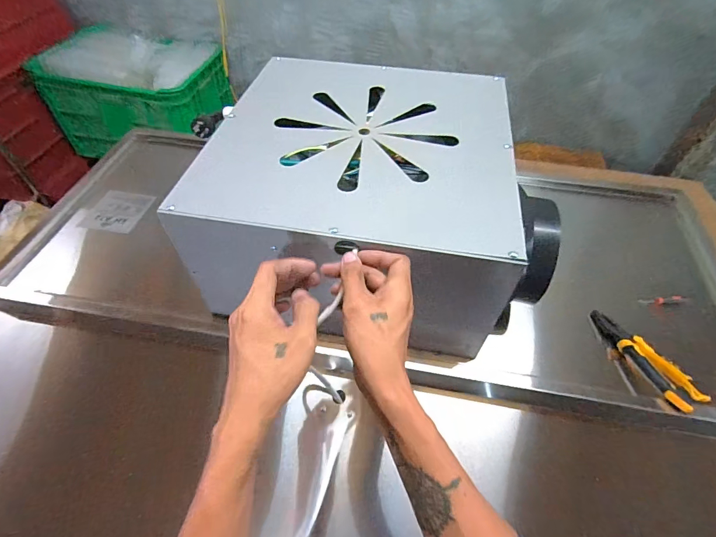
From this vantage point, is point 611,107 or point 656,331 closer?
point 656,331

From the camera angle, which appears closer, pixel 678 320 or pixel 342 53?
pixel 678 320

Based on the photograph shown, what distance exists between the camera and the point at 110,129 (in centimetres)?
119.8

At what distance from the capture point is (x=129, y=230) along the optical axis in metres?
0.69

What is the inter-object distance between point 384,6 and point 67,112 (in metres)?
1.04

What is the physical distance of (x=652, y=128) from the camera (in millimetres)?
1249

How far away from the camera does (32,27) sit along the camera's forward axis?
3.989 feet

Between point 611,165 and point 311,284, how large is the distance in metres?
1.46

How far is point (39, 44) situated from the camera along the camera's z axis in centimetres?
125.2

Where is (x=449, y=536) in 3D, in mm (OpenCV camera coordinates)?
(73, 215, 306)

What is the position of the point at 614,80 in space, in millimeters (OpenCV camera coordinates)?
(836, -614, 1238)

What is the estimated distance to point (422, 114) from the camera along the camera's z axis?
0.55 meters

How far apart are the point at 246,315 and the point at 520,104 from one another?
1.29m

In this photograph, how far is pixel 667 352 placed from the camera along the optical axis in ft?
2.19

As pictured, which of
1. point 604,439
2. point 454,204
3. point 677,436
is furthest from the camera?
point 604,439

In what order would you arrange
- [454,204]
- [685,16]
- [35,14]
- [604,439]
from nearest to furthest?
[454,204] < [604,439] < [685,16] < [35,14]

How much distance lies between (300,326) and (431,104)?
41.0cm

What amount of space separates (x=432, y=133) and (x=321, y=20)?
936 millimetres

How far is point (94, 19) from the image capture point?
4.255 feet

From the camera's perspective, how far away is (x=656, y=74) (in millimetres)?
1146

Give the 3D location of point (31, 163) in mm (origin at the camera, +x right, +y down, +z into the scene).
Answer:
(-1072, -344, 1249)

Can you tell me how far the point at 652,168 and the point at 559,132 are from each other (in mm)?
369

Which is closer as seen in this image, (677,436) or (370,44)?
(677,436)
